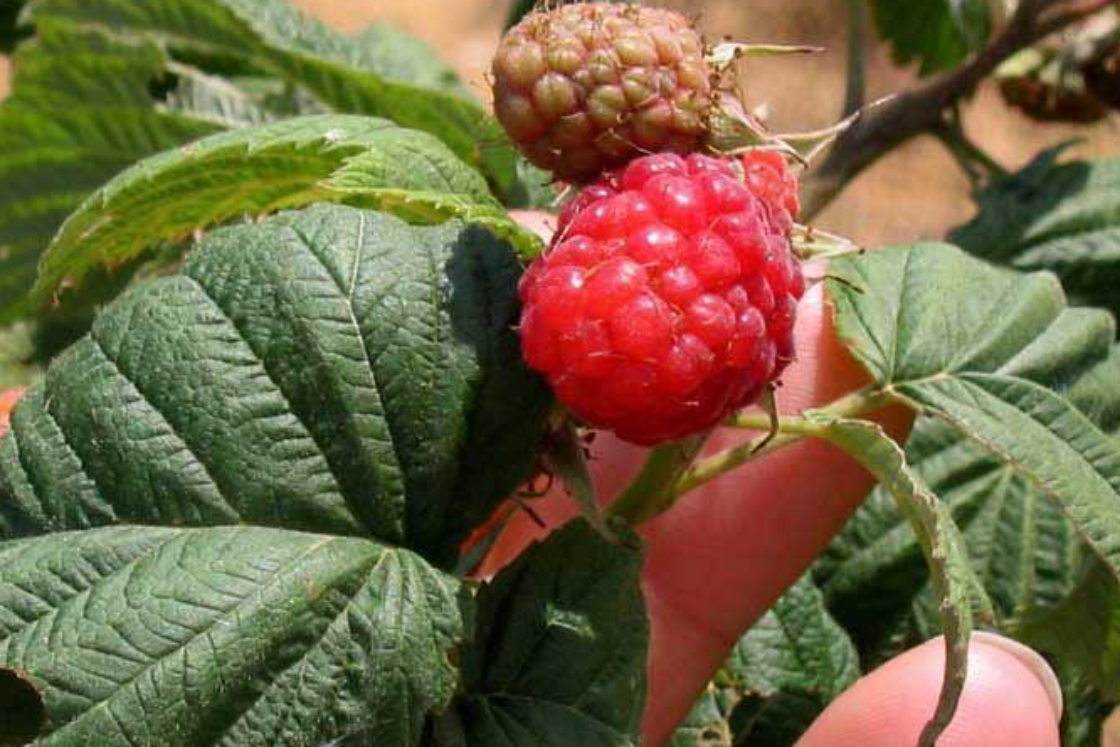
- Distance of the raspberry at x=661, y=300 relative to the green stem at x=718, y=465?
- roughly 22mm
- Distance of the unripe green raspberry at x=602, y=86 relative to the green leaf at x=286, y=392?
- roughly 31mm
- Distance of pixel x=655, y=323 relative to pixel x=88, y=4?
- roughly 90mm
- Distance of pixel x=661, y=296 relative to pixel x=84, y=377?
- roughly 42mm
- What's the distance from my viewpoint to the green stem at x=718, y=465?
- roughly 193mm
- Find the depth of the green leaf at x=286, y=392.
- roughly 180mm
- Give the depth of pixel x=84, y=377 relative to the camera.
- roughly 182mm
